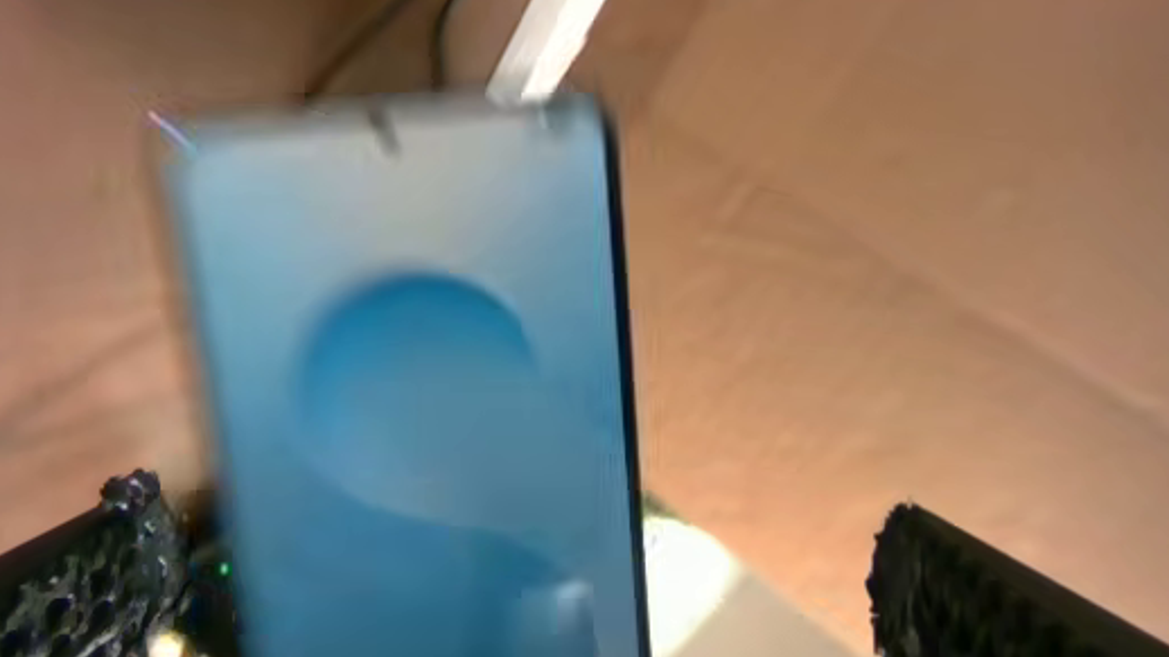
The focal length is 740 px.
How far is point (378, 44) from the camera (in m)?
0.34
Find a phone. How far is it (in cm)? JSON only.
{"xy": [398, 224], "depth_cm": 11.7}
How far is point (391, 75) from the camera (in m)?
0.37
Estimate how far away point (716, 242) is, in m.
0.87
